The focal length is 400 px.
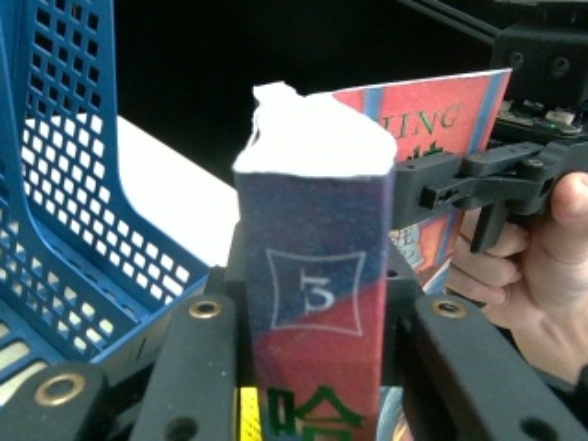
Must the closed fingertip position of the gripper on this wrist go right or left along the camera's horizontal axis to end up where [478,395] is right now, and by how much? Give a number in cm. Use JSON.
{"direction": "right", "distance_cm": 2.1}

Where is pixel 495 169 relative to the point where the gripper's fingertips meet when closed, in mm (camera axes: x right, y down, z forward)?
(78, -28, 50)

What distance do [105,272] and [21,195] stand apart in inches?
5.20

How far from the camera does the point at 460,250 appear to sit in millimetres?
228

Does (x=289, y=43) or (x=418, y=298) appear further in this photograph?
(x=289, y=43)

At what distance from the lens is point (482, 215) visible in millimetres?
185

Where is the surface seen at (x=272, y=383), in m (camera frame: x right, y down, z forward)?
(-0.004, 0.028, 0.067)

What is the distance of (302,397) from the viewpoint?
6.8cm

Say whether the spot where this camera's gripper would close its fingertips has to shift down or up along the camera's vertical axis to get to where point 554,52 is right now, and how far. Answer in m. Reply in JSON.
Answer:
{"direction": "up", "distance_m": 0.085}

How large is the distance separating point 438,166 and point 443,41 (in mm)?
990

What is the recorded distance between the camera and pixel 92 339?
0.286 metres

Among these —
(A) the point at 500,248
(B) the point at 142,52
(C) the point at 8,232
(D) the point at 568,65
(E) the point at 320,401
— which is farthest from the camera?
(B) the point at 142,52

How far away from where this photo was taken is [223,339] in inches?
2.53

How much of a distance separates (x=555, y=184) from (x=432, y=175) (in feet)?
0.253

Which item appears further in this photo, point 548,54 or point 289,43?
point 289,43

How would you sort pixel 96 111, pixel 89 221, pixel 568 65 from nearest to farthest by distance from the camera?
pixel 568 65 → pixel 96 111 → pixel 89 221

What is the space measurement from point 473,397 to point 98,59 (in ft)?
1.101

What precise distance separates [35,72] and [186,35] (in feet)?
3.304

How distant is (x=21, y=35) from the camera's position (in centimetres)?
31.9

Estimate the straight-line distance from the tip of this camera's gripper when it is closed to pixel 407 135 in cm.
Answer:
6.4

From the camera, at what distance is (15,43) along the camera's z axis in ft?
1.053

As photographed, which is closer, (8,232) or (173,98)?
(8,232)

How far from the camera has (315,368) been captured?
2.56 inches

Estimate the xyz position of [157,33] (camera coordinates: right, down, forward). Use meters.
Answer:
(-0.445, -0.605, 1.259)

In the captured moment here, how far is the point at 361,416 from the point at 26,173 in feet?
1.361

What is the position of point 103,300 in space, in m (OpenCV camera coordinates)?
(-0.123, 0.052, 0.248)

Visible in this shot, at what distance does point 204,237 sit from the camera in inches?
19.56
